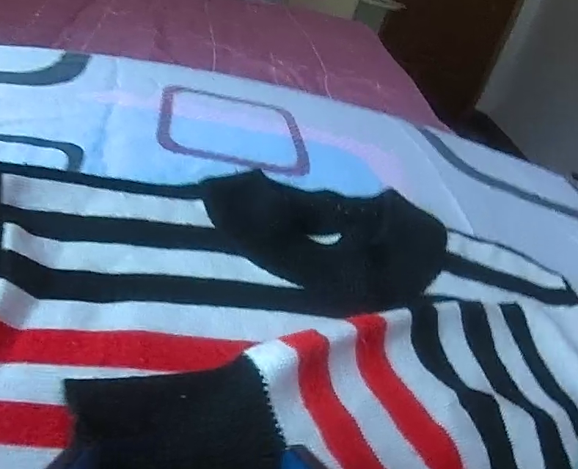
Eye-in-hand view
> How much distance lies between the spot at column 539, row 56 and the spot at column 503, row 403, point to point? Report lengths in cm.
That's roughly 335.0 cm.
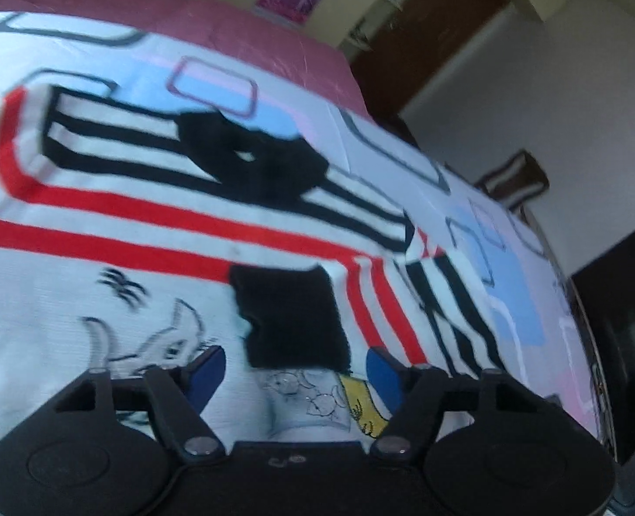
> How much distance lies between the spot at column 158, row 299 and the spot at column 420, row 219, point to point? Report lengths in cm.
That's roughly 33.6 cm.
